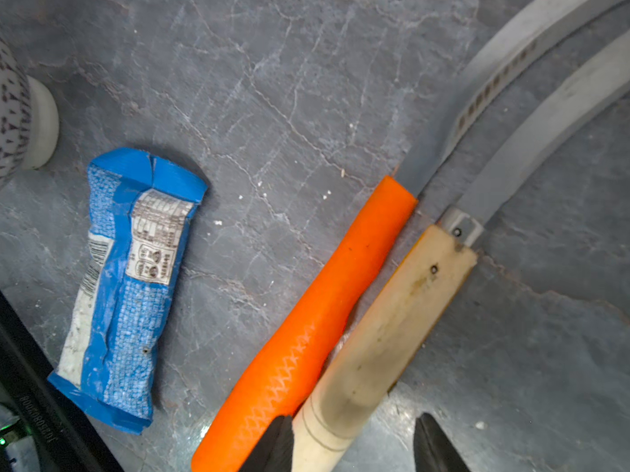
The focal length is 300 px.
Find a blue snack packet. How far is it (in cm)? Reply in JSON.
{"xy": [128, 288], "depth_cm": 14.1}
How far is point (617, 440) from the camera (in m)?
0.103
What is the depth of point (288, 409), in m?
0.123
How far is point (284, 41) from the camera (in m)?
0.129
